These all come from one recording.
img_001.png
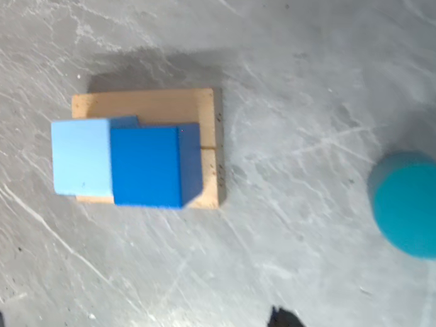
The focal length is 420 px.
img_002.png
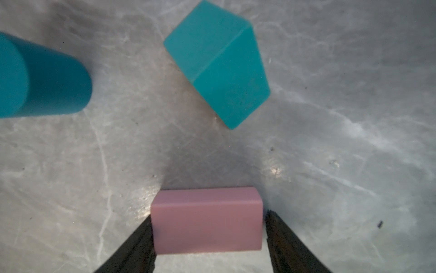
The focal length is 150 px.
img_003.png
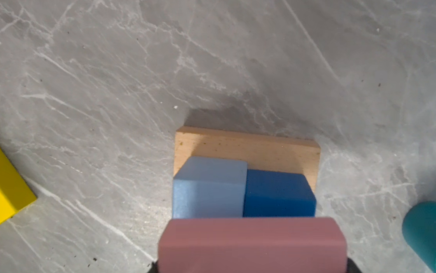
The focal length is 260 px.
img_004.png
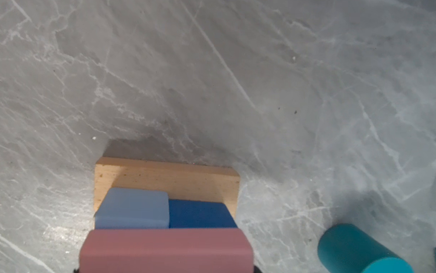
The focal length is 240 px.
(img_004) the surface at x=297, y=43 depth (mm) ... 139
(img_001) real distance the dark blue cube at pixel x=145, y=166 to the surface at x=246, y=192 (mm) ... 56
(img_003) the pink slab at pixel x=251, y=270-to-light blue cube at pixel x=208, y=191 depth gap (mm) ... 25
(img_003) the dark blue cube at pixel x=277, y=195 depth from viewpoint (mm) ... 110
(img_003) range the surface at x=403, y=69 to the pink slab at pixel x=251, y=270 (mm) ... 122
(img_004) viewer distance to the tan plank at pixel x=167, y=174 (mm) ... 120
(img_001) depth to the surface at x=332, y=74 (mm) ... 188
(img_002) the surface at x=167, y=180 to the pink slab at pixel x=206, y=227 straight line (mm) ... 33
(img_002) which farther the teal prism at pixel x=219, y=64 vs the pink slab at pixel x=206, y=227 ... pink slab
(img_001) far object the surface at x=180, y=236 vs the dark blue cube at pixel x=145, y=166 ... surface at x=180, y=236
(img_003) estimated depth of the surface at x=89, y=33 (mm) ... 148
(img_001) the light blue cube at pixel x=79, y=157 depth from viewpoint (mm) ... 175
